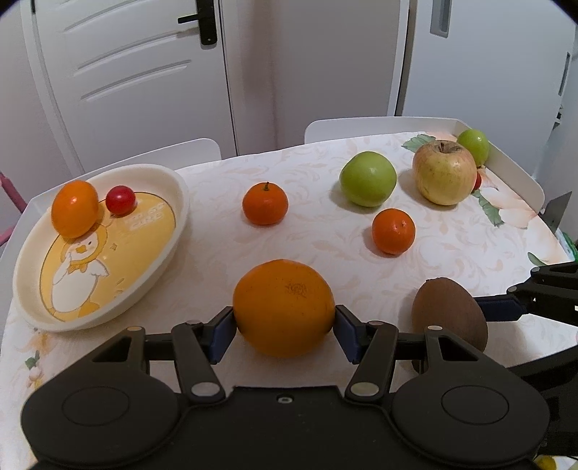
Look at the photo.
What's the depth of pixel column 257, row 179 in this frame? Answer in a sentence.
Relative to the camera, pixel column 257, row 179 sits at a depth of 28.0 centimeters.

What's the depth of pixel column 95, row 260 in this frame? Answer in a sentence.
Relative to the camera, pixel column 95, row 260 sits at a depth of 20.4 centimeters.

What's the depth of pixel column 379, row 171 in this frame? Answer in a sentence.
Relative to the camera, pixel column 379, row 171 sits at a depth of 21.9 centimeters.

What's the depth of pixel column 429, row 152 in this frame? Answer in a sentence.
Relative to the camera, pixel column 429, row 152 sits at a depth of 22.7 centimeters.

